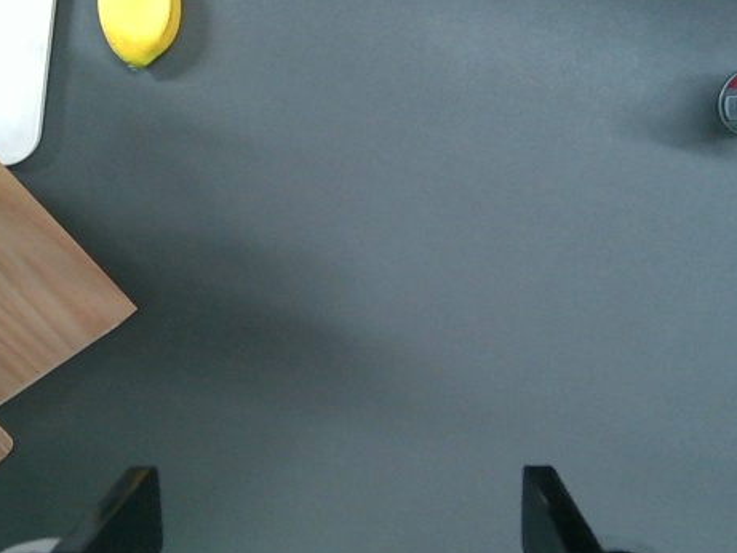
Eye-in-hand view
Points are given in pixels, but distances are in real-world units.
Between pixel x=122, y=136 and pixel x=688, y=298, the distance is 50.1 cm.
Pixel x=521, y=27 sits 48.0 cm from the camera.
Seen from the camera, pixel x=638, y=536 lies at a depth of 59.3 cm.
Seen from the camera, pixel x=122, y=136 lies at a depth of 50.7 cm.
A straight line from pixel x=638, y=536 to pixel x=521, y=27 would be 48.3 cm long.
